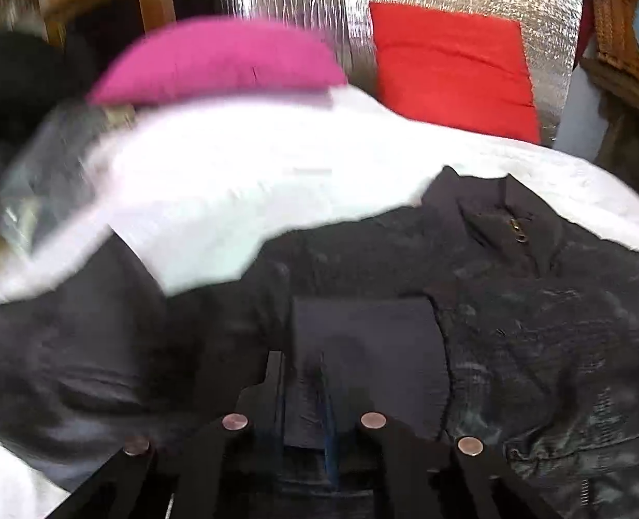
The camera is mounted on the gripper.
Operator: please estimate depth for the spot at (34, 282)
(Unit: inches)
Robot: 11.1 inches.
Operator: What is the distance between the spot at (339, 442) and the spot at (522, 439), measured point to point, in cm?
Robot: 11.2 centimeters.
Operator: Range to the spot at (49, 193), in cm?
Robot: 34.4 centimeters.
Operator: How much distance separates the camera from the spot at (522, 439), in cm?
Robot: 11.5 centimeters.
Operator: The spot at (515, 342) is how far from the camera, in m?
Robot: 0.160 meters.
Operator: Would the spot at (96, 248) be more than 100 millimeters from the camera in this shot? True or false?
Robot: True.
